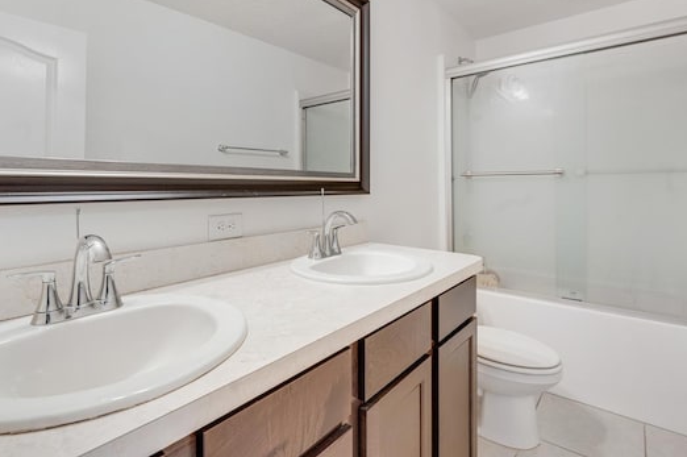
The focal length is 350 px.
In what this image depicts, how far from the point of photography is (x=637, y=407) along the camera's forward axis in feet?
5.70

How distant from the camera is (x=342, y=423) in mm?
721

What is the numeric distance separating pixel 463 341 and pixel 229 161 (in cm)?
95

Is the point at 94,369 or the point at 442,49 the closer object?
the point at 94,369

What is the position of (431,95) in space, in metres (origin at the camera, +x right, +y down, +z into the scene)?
(0.55, -0.84, 2.19)

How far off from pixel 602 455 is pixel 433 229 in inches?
50.9

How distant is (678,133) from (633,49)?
483 mm

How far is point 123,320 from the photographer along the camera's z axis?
2.36 feet

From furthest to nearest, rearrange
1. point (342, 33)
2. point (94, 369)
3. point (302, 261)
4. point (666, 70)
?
point (666, 70) → point (342, 33) → point (302, 261) → point (94, 369)

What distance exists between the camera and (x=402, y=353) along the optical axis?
2.88 feet

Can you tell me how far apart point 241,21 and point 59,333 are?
99cm

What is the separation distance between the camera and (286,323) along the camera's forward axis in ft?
2.29

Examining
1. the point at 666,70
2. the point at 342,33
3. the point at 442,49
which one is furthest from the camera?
the point at 442,49

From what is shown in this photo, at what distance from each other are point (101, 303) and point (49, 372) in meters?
0.14

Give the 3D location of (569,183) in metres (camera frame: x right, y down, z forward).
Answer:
(1.30, -0.26, 2.06)

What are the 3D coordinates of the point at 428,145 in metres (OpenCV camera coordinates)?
(0.53, -0.52, 2.20)

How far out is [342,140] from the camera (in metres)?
1.48

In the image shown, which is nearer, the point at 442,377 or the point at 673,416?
the point at 442,377

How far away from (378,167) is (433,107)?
80 centimetres

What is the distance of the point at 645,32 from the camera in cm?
169

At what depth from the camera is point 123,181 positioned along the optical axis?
2.77 feet

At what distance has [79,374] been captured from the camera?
67cm

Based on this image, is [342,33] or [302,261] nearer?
[302,261]
